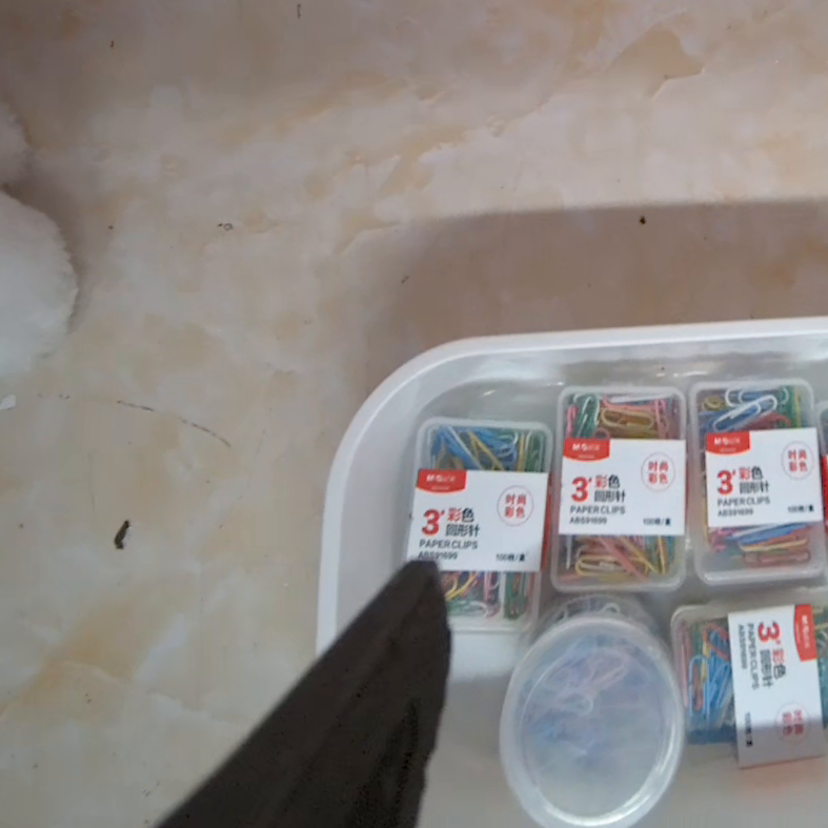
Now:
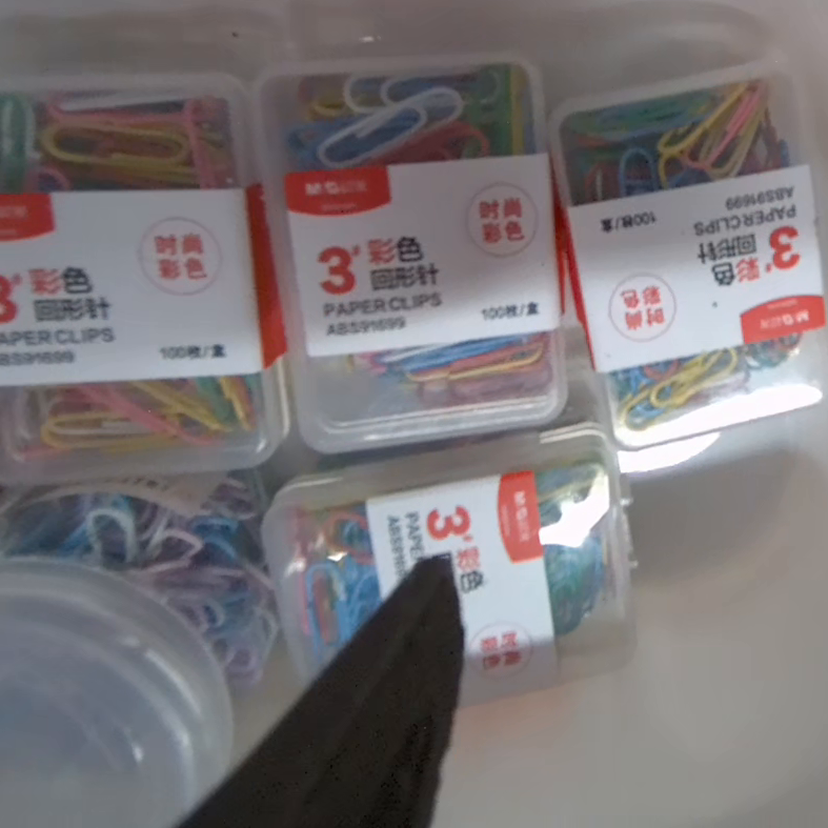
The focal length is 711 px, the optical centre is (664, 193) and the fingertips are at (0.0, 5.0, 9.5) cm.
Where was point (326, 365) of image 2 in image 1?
[712, 534]
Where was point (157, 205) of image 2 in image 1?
[651, 446]
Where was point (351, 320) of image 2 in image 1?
[729, 508]
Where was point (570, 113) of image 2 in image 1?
[824, 408]
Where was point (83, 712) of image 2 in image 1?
[627, 693]
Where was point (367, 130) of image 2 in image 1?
[735, 415]
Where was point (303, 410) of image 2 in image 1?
[697, 561]
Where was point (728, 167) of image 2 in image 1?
out of view
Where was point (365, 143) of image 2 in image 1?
[733, 421]
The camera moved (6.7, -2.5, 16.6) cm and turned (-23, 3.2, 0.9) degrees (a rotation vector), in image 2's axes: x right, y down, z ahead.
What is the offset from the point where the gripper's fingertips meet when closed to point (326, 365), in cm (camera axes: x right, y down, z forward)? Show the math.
Match in image 1: (712, 534)
Lens distortion: small
With the camera's turn undone = (712, 534) rotated by (23, -3.2, -0.9) degrees = (672, 225)
Shift in x = 672 - 326 = 346 px
Pixels from centre = 672 - 664 = 8 px
Depth = (focal length * move right - pixels from centre * move ahead) / shift = (711 * 6.7 - 8 * 16.6) / 346 = (4763.7 - 132.8) / 346 = 4630.9 / 346 = 13.4 cm
Right of the camera ~ -6.4 cm
Down from the camera ~ 3.0 cm
From the fingertips = (right, down, depth) - fingertips = (-6.4, 3.0, 13.4) - (0.0, 5.0, 9.5) = (-6.4, -2.0, 3.9) cm
Is that point where the fingertips would close? no
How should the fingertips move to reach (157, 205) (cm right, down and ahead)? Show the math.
Match in image 1: (651, 446)
Lens distortion: small
With the camera's turn undone = (651, 446) rotated by (23, -3.2, -0.9) degrees = (614, 151)
Shift in x = 614 - 157 = 457 px
Pixels from centre = 614 - 664 = -50 px
Depth = (focal length * move right - pixels from centre * move ahead) / shift = (711 * 6.7 - (-50) * 16.6) / 457 = (4763.7 - (-830)) / 457 = 5593.7 / 457 = 12.2 cm
Right of the camera = (x - centre x) * depth / focal length = (157 - 664) * 12.2 / 711 = -8.7 cm
Down from the camera = (y - centre y) * depth / focal length = (205 - 193) * 12.2 / 711 = 0.2 cm
From the fingertips = (right, down, depth) - fingertips = (-8.7, 0.2, 12.2) - (0.0, 5.0, 9.5) = (-8.7, -4.8, 2.7) cm
Is that point where the fingertips would close? no
